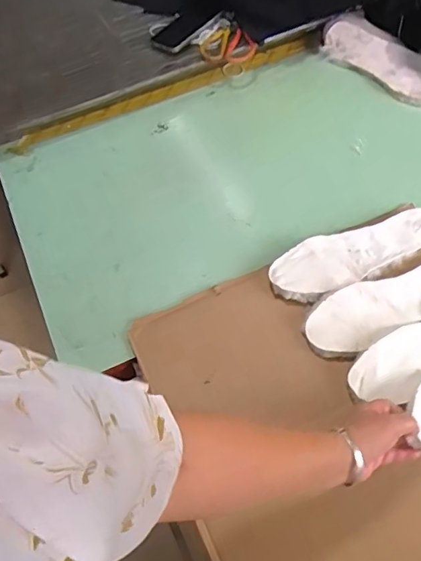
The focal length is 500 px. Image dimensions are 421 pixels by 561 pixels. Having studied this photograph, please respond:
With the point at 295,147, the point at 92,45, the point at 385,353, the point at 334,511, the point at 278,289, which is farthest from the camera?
the point at 92,45

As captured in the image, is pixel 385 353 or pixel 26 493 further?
pixel 385 353

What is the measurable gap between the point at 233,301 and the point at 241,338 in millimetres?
58

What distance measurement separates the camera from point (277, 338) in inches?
27.12

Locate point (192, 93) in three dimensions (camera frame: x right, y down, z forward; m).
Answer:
(-0.036, -0.372, 0.996)

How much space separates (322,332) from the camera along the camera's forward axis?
0.669 metres

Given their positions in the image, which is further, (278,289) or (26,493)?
(278,289)

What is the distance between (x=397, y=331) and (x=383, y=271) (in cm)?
10.4

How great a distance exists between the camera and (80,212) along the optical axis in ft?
2.877

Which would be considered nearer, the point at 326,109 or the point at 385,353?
the point at 385,353

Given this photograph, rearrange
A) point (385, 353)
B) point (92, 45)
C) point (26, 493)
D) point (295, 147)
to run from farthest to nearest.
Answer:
point (92, 45) → point (295, 147) → point (385, 353) → point (26, 493)

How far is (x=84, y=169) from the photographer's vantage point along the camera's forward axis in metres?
0.941

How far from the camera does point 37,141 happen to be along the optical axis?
989 mm

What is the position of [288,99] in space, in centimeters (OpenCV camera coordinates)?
(14.7, -34.2, 94.3)

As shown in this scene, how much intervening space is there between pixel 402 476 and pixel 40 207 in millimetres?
731

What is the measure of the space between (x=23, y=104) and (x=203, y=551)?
1129 millimetres

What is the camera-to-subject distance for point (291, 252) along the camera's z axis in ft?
2.434

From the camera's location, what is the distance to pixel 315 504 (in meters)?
0.565

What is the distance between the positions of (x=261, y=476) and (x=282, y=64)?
840 mm

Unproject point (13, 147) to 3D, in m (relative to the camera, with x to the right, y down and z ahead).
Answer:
(-0.382, -0.257, 0.977)

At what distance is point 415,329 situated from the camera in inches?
25.65

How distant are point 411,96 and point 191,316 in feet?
1.941

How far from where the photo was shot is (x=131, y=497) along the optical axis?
0.284 m
